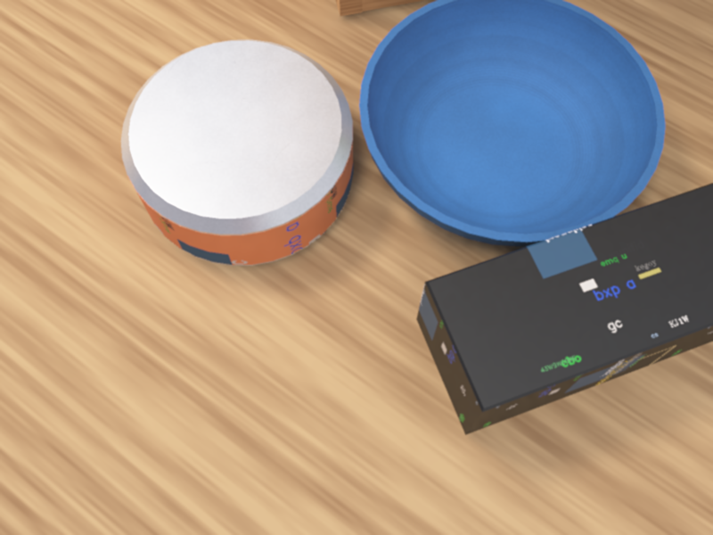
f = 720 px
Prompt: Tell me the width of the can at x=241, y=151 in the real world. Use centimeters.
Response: 8.2

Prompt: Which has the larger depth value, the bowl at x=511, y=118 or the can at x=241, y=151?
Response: bowl

